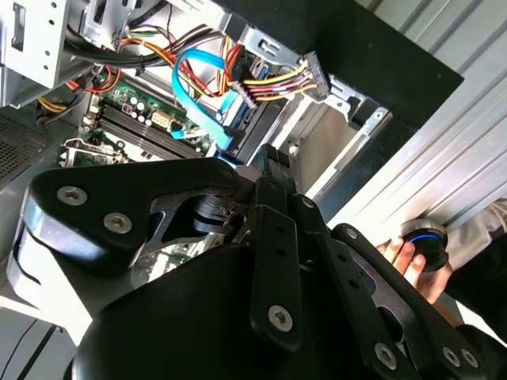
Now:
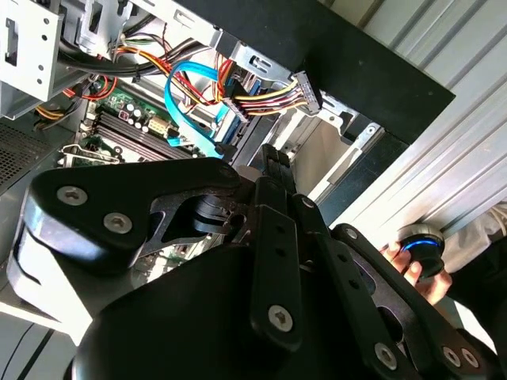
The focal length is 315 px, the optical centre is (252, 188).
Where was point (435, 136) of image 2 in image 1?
[438, 129]
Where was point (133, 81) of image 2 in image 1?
[136, 74]
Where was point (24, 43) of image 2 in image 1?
[31, 27]
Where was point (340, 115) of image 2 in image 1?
[347, 101]
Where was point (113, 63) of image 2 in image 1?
[117, 55]
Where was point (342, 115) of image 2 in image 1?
[350, 101]
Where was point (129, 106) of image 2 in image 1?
[132, 99]
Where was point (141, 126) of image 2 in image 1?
[144, 119]
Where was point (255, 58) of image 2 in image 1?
[264, 42]
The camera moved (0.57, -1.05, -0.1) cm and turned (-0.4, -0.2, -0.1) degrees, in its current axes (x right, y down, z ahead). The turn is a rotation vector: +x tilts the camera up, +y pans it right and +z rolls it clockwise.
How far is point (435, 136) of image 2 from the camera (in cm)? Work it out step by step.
In image 1: (438, 129)
Lens distortion: small
Without the rotation = (438, 129) rotated by (0.4, 0.2, 0.1) degrees = (440, 127)
Shift in y = 127 − 136 = -9 px, too small to triangulate
Depth ≈ 37.0 cm
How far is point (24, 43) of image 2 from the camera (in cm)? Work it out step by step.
In image 1: (31, 27)
Lens distortion: small
Without the rotation = (31, 27) rotated by (0.4, 0.2, 0.1) degrees = (32, 24)
Shift in y = 24 − 43 = -19 px
Pixels from centre = 24 − 188 = -164 px
Depth = (focal length × move down − pixels from centre × move ahead) ÷ shift = (315 × (-1.05) − (-164) × (-0.1)) ÷ (-19) = (-330.75 − 16.4) ÷ (-19) = -347.15 ÷ (-19) = 18.3 cm
